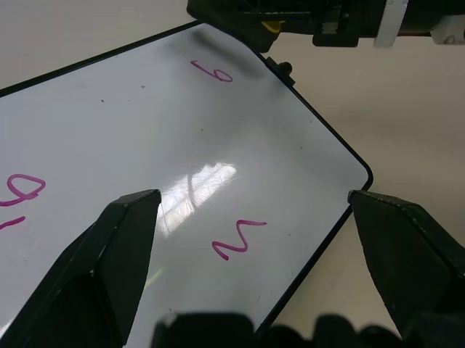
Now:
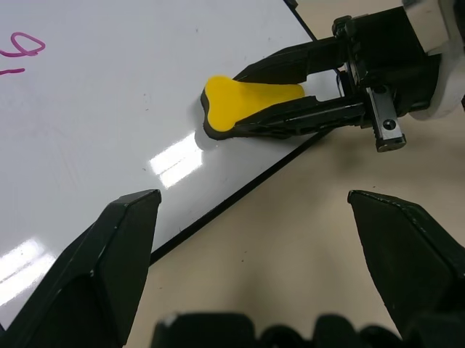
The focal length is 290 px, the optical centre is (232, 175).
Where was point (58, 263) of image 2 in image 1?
on the gripper
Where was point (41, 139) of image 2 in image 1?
hidden
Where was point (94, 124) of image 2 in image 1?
hidden
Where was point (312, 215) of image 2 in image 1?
[345, 310]
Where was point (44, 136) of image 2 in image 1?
hidden
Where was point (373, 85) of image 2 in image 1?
moved
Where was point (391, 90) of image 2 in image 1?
moved
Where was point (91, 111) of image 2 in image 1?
hidden
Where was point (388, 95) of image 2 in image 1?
moved
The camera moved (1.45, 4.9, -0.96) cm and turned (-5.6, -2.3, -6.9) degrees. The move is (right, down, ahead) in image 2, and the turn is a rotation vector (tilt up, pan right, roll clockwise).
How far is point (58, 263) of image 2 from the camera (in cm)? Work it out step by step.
Same point in image 1: it moves with the camera, so can't triangulate
Estimated depth ≈ 6.1 cm
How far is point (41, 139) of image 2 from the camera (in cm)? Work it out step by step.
Same point in image 1: hidden, so can't triangulate
Estimated depth ≈ 16.2 cm
